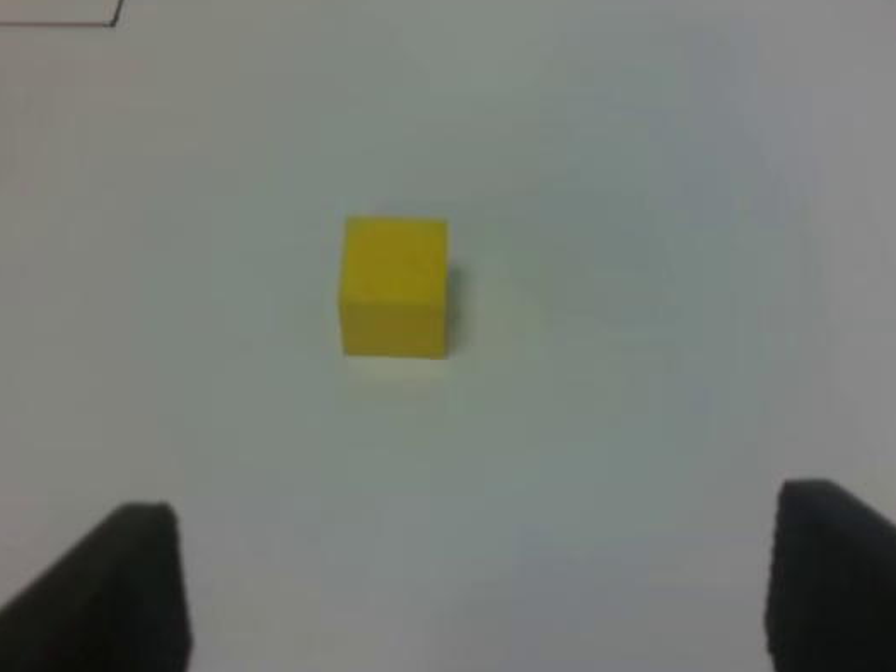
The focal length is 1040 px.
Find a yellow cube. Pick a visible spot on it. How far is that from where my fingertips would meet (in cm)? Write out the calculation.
Where the fingertips would meet: pixel (455, 538), depth ≈ 12.0 cm
Yellow cube: pixel (393, 256), depth ≈ 39.0 cm
Ahead = object depth − fingertip depth = 39.0 − 12.0 = 27.0 cm
Right of the fingertips ≈ -1.8 cm
Down from the fingertips ≈ -3.8 cm
Distance = √(ahead² + right² + down²) = √(27.0² + (-1.8)² + (-3.8)²) = 27.3 cm
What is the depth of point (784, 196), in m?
0.462
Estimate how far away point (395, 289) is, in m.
0.382
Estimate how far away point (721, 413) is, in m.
0.394
